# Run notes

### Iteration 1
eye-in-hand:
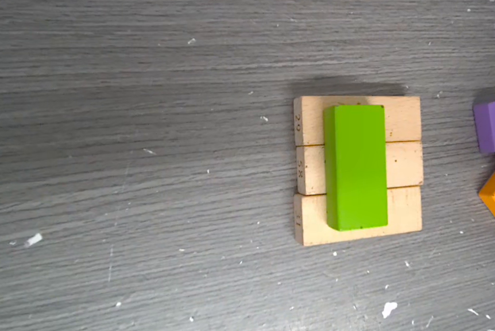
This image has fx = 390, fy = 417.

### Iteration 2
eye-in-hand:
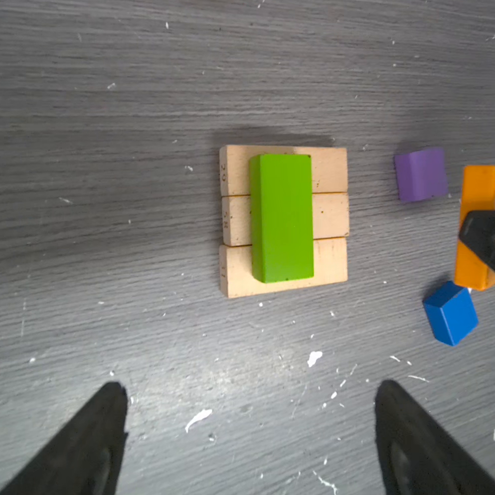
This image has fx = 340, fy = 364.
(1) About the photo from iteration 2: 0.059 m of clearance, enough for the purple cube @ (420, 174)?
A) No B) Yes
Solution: B)
